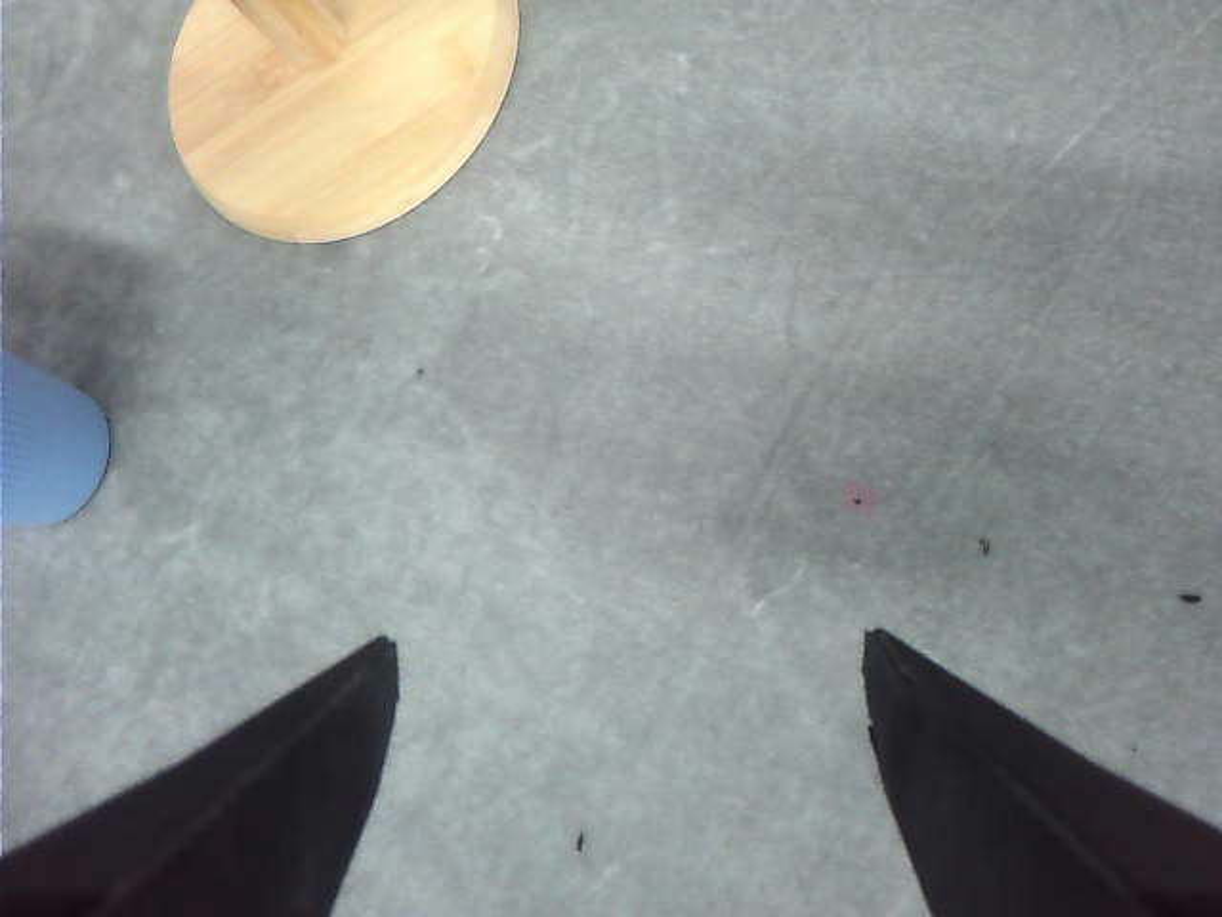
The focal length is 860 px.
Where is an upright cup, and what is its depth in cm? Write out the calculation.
Pixel: (42, 469)
Edge pixels: (55, 377), (55, 522)
Size in pixels = 522 - 377 = 145 px
Physical size ~ 5.5 cm
Depth = focal length * physical size / size in pixels = 860 * 5.5 / 145 = 32.6 cm
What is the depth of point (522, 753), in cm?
27.3
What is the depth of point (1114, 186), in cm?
26.0
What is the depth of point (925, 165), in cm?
27.6
